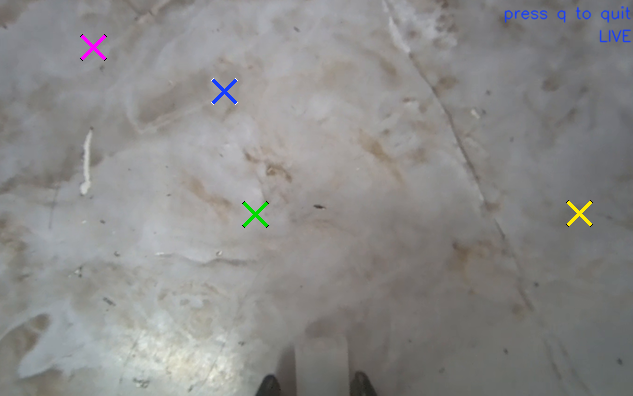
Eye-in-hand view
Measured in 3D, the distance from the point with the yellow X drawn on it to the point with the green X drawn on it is 9.6 centimetres.
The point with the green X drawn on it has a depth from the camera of 9.7 centimetres.
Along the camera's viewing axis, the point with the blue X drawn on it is 9.7 centimetres out.
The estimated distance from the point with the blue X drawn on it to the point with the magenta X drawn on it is 4.3 centimetres.
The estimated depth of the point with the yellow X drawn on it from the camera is 9.3 centimetres.
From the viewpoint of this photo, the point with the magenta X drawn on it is 9.9 centimetres away.
